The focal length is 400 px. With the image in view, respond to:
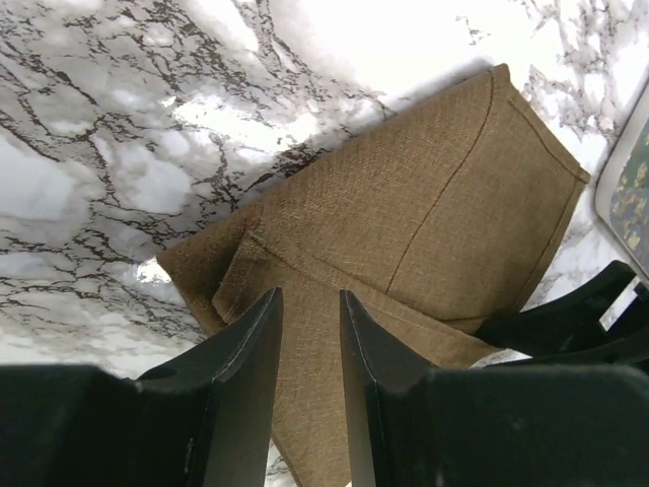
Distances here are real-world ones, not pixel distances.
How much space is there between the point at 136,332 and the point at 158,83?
102 millimetres

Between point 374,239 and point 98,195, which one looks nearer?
point 98,195

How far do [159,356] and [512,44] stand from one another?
0.271 m

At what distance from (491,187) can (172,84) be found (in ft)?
0.717

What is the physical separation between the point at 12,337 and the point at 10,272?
0.026 m

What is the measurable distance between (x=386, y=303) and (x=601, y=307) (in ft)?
0.589

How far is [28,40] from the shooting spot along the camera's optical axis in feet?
0.392

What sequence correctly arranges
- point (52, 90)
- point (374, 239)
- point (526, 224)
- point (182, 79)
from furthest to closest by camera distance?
point (526, 224) > point (374, 239) > point (182, 79) > point (52, 90)

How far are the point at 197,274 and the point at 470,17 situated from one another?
20.0 centimetres

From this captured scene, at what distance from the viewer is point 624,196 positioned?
427 millimetres

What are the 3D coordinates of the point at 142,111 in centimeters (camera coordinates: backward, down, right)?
(-14.3, -5.0, -6.7)

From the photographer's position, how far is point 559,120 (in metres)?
0.309

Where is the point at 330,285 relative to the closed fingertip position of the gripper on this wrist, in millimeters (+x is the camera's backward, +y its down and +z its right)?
(-65, 1, 8)

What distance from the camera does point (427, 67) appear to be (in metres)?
0.213

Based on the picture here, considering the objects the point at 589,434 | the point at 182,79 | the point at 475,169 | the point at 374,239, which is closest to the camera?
the point at 589,434

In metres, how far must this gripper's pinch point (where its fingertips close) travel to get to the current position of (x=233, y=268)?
0.044

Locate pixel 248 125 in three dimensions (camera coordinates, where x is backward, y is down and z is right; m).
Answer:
(-0.168, -0.052, -0.033)

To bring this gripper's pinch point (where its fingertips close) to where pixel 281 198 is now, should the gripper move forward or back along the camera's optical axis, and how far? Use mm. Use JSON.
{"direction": "forward", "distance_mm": 30}

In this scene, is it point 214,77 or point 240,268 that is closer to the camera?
point 214,77

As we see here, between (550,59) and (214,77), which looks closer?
(214,77)

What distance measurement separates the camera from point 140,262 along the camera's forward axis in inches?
6.33

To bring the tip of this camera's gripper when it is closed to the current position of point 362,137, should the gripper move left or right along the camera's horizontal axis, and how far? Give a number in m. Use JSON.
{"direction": "right", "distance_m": 0.024}

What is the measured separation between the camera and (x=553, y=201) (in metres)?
0.337

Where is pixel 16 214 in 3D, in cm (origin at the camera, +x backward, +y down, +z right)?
(-13.2, -1.1, -10.5)

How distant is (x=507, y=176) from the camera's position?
28.6cm

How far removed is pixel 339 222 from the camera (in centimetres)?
20.5

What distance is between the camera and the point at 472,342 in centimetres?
31.9
